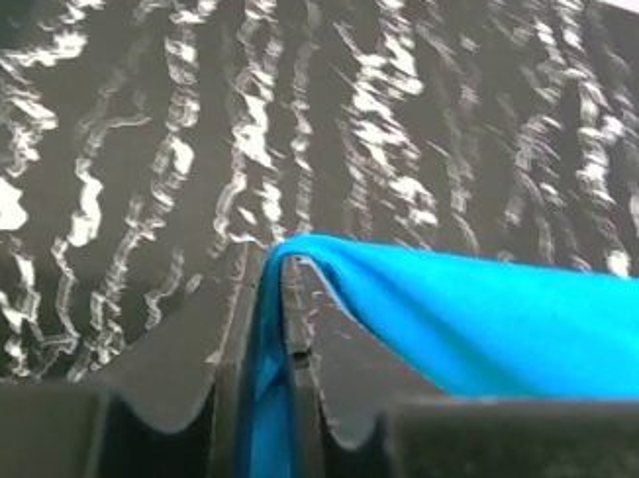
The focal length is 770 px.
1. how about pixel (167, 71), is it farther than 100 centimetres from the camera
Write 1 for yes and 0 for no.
0
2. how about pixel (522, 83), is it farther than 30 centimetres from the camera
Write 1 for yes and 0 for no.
1
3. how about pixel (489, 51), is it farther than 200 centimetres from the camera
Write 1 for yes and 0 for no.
0
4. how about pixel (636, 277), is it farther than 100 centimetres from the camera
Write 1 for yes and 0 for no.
0
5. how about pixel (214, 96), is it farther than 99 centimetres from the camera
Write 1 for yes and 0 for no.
0
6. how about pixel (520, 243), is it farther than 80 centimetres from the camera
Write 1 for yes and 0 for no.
0
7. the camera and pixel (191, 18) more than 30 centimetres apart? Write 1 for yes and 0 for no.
1
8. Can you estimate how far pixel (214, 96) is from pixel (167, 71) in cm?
4.1 centimetres
